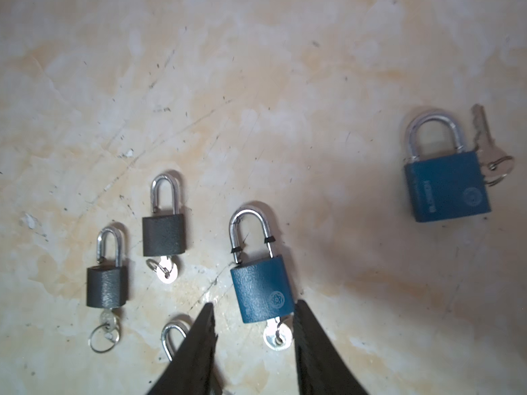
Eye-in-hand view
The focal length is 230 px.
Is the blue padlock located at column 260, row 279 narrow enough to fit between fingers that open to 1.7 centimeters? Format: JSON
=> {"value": false}
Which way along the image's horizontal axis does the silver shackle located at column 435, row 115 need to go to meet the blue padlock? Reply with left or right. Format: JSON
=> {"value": "left"}
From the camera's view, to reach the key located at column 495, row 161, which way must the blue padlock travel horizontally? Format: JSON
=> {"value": "right"}
